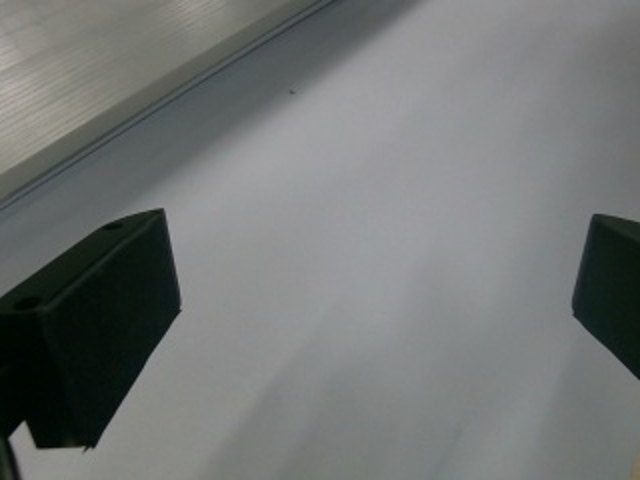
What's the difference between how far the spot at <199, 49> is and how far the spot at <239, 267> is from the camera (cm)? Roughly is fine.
6 centimetres
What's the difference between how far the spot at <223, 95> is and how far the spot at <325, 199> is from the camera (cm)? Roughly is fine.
4 centimetres
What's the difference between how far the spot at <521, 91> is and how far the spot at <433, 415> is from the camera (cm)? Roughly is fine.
9 centimetres
